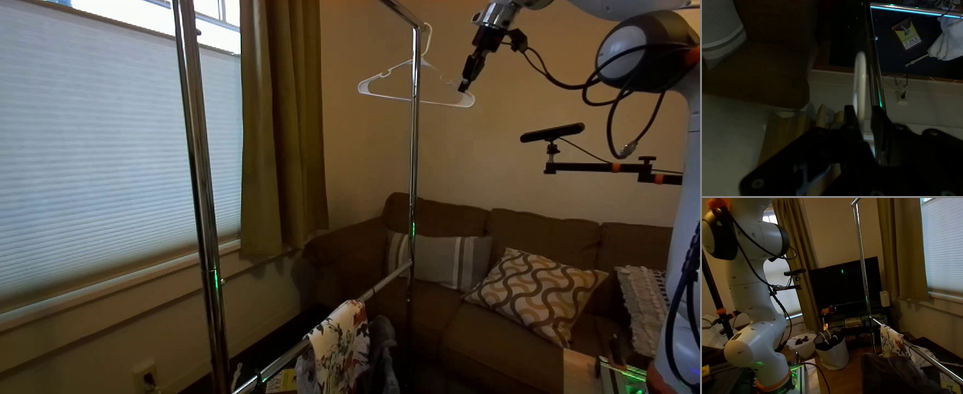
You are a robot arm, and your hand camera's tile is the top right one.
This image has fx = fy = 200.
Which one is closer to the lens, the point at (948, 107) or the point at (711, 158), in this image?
point at (711, 158)
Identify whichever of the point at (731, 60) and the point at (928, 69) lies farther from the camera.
point at (928, 69)
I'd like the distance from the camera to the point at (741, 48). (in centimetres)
119.8
